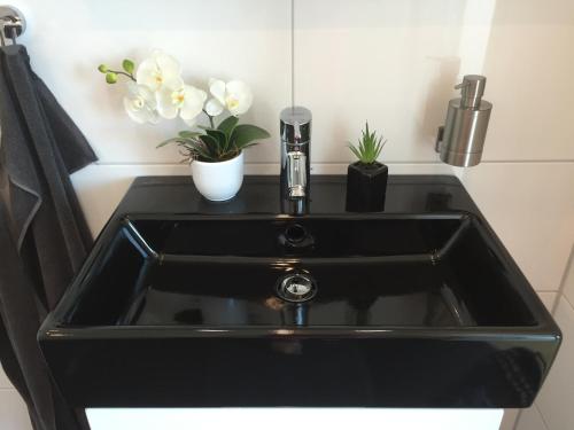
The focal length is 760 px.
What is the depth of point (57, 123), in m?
1.22
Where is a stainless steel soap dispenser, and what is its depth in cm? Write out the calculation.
Pixel: (465, 124)
Edges: (456, 165), (476, 75)
Apparent size = sqrt((476 - 456)^2 + (165 - 75)^2) = 92 px
Real size ≈ 14.4 cm
Depth = focal length * real size / apparent size = 760 * 14.4 / 92 = 119.0 cm
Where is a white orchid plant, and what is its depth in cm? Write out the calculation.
Pixel: (187, 104)
Edges: (100, 65), (256, 143)
Apparent size = sqrt((256 - 100)^2 + (143 - 65)^2) = 174 px
Real size ≈ 26.8 cm
Depth = focal length * real size / apparent size = 760 * 26.8 / 174 = 117.1 cm
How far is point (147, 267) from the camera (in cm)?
121.4
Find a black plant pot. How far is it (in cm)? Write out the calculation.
Pixel: (366, 187)
Edges: (362, 211), (371, 164)
Apparent size = sqrt((371 - 362)^2 + (211 - 164)^2) = 48 px
Real size ≈ 7.6 cm
Depth = focal length * real size / apparent size = 760 * 7.6 / 48 = 120.3 cm
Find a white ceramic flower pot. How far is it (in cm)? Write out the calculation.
Pixel: (218, 178)
Edges: (193, 182), (242, 173)
Apparent size = sqrt((242 - 193)^2 + (182 - 173)^2) = 50 px
Real size ≈ 7.9 cm
Depth = focal length * real size / apparent size = 760 * 7.9 / 50 = 120.1 cm
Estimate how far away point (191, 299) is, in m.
1.15
